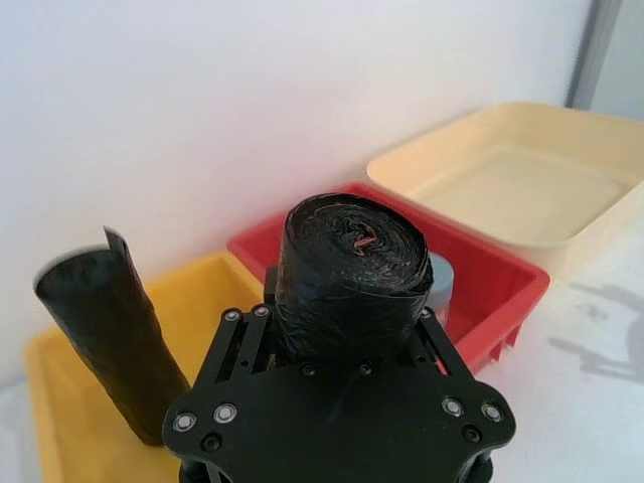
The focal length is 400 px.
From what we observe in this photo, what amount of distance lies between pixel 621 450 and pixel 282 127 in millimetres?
410

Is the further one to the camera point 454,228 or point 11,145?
point 454,228

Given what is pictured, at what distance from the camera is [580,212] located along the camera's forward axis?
50.4cm

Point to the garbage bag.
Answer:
(351,265)

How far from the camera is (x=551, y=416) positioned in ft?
0.988

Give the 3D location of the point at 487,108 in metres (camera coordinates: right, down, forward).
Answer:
(0.257, -0.215, 0.615)

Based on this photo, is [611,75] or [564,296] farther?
[611,75]

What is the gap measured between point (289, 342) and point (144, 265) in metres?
0.324

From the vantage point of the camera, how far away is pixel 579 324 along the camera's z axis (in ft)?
1.202

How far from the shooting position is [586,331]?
360 millimetres

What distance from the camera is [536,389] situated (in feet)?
1.048

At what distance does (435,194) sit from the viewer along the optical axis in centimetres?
57.0

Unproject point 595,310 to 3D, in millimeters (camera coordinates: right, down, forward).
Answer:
(263, 62, 379)

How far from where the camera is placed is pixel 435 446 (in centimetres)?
9.6

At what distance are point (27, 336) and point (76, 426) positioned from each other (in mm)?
122

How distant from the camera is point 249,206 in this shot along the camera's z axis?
0.459 metres

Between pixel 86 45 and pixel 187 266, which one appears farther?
pixel 187 266

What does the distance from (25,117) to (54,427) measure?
22.6 centimetres
